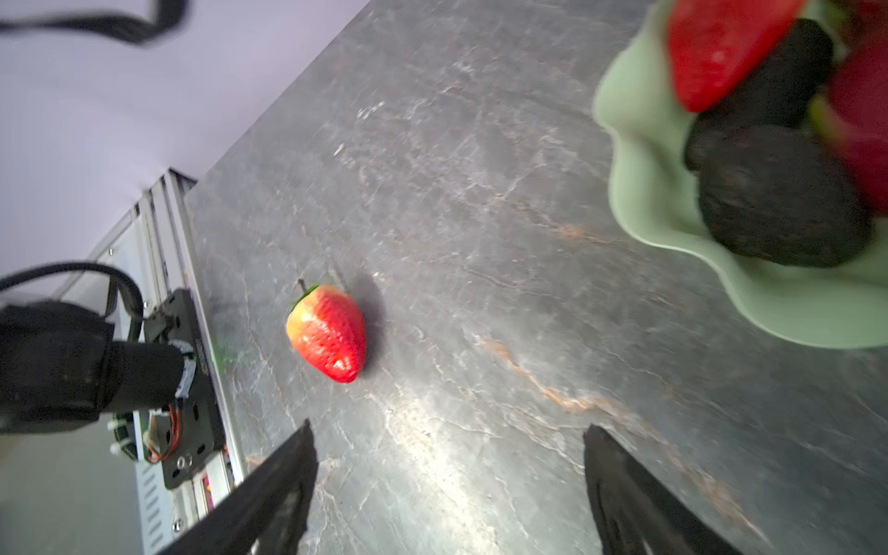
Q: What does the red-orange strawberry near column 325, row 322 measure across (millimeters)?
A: My estimate is 66 mm.
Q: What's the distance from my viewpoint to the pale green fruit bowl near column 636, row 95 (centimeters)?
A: Depth: 20.0 cm.
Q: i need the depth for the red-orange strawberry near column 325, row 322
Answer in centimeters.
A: 24.0 cm from the camera.
